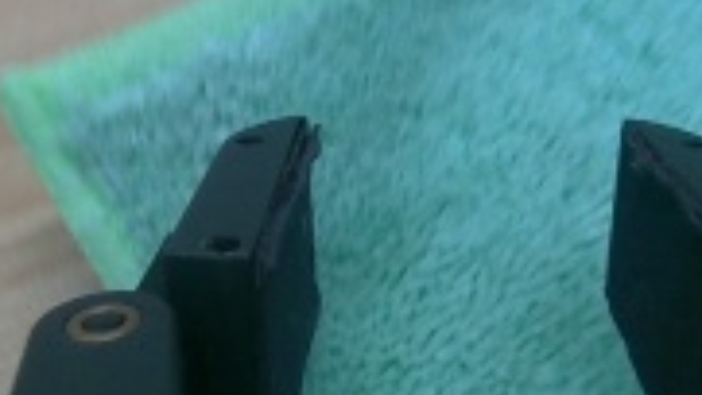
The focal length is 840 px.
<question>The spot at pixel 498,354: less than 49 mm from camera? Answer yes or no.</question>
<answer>no</answer>
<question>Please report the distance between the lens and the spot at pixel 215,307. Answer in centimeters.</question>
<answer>About 7.6 cm.</answer>
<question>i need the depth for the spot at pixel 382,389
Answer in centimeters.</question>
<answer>9.8 cm, roughly.</answer>
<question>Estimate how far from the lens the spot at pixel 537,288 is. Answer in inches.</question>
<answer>Maybe 4.1 in.</answer>
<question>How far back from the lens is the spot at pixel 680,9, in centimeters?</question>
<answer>I'd say 13.3 cm.</answer>
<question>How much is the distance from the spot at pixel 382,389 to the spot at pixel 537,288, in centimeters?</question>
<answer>I get 2.3 cm.</answer>
